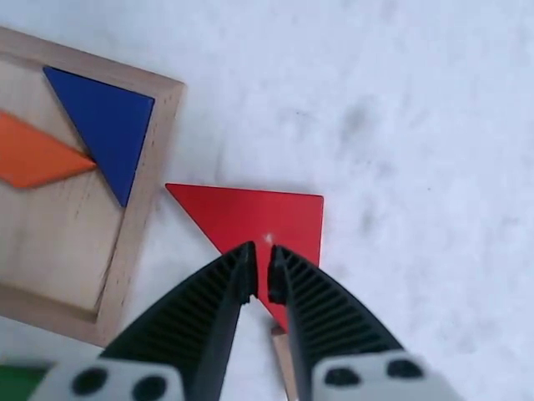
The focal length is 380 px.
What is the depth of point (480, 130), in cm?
16.8
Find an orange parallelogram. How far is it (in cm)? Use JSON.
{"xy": [32, 154], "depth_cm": 15.8}
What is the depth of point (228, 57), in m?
0.163
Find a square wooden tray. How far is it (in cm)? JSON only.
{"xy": [137, 243], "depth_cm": 16.1}
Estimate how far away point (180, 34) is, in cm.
16.1
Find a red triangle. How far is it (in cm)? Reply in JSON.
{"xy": [254, 214], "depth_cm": 16.2}
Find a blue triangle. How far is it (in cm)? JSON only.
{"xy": [106, 122], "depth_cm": 15.5}
